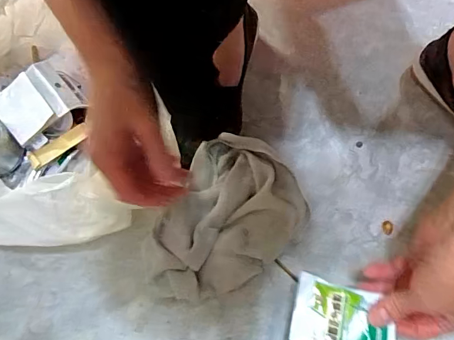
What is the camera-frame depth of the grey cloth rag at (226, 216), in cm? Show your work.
Edges: (264, 142), (174, 298)
Actual size across the line of sight ≈ 20.2 cm
Size in the image = √((264 - 174)² + (298 - 142)²) = 180 px
Focal length ≈ 390 px
Distance from the camera = focal length · actual size / size in the image = 390 · 20.2 / 180 = 43.8 cm
